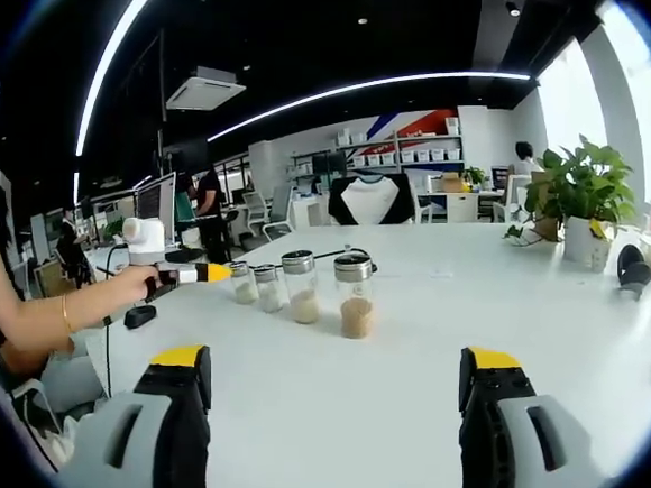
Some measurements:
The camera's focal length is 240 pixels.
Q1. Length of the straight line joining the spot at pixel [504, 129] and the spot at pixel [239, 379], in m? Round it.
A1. ~5.37 metres

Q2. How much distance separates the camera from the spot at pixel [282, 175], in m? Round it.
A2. ~5.73 metres

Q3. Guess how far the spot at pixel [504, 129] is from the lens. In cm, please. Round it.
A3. ~330 centimetres

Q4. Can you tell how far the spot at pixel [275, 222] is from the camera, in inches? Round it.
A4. ~93 inches

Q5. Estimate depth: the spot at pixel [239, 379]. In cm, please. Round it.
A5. ~27 centimetres

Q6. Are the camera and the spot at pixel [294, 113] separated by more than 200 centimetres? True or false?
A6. true

